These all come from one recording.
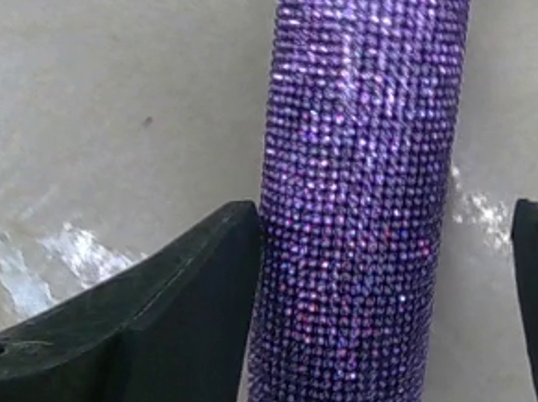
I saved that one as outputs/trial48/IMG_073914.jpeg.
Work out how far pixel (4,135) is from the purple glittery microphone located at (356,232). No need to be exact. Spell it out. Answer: ninety-three millimetres
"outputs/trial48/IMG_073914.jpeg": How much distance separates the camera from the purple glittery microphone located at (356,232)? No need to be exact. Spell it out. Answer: one hundred thirty-six millimetres
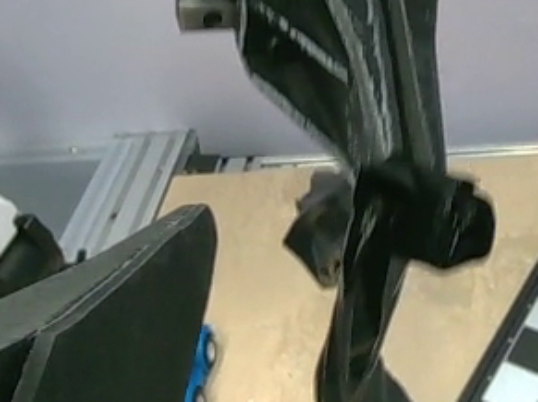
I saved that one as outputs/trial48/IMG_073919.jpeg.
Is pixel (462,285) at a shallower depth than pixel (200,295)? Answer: no
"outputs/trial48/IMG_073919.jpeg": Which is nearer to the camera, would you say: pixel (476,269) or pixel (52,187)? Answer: pixel (476,269)
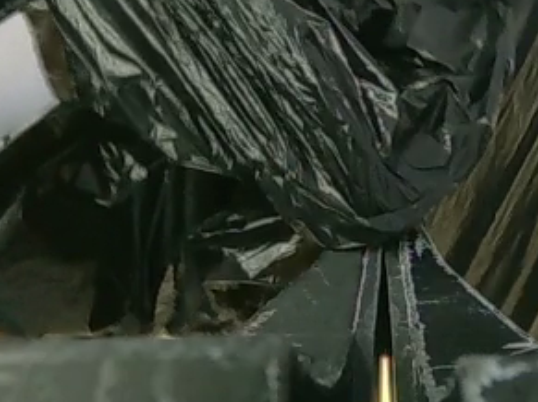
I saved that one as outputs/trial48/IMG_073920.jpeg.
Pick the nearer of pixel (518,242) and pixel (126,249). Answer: pixel (518,242)
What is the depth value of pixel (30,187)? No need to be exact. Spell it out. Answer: one hundred seventy-six millimetres
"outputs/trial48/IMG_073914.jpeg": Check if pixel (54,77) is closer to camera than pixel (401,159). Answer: no
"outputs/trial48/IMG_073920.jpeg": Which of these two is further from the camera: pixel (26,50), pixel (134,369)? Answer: pixel (26,50)
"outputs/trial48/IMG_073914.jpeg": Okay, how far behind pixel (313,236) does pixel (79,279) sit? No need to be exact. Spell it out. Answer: forty-nine millimetres
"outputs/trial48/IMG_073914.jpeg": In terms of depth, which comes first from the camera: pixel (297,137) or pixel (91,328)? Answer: pixel (91,328)
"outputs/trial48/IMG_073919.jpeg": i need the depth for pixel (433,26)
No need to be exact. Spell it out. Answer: one hundred seventy-three millimetres
